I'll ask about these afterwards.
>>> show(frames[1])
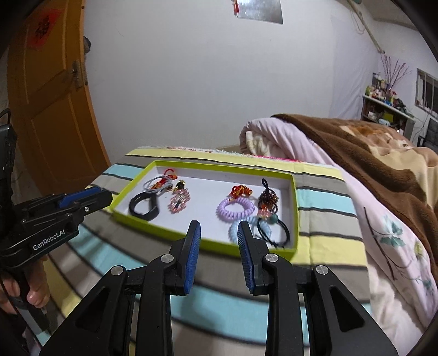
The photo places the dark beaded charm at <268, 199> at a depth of 25 centimetres.
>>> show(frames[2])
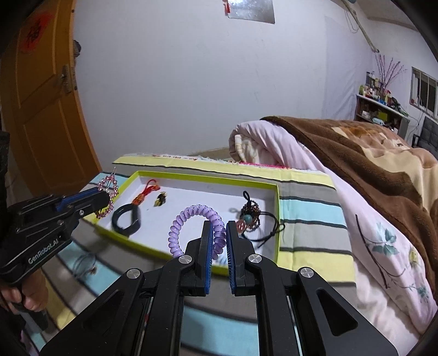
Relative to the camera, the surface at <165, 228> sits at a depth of 25 centimetres.
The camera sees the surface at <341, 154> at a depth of 43 centimetres.
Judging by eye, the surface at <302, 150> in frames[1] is 45 centimetres from the camera.
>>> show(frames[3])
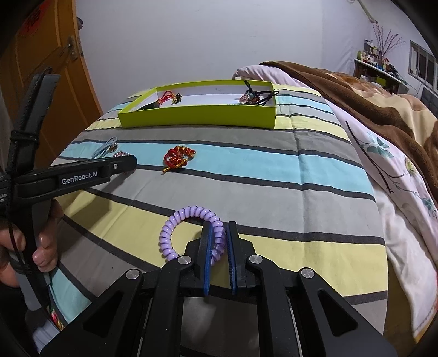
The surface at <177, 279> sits 6 centimetres from the camera.
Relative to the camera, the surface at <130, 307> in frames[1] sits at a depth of 6 centimetres.
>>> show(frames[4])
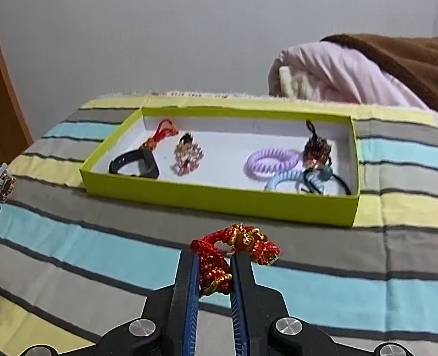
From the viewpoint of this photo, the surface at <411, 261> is 23 centimetres away.
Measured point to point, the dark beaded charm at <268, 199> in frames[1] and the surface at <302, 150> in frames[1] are 30 centimetres apart.
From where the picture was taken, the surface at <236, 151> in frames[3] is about 19 centimetres away.
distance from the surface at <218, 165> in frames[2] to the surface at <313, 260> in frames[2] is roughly 28 centimetres
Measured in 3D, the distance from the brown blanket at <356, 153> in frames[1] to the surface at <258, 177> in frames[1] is 41 centimetres.
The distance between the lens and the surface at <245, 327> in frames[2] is 13 centimetres.
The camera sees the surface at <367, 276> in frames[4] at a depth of 24 centimetres.
